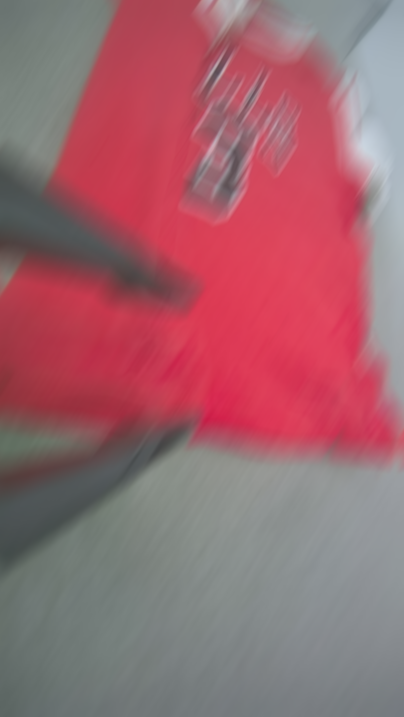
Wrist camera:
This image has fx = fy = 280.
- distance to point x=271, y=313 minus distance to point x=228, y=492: 3.8 centimeters
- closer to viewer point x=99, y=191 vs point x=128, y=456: Point x=128, y=456
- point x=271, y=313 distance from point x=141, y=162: 12.1 centimeters
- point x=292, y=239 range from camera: 21.4 centimeters
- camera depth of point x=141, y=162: 15.4 centimeters
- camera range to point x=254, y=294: 18.1 centimeters
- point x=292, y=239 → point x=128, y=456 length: 20.4 centimeters
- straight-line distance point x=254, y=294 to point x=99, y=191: 10.7 centimeters
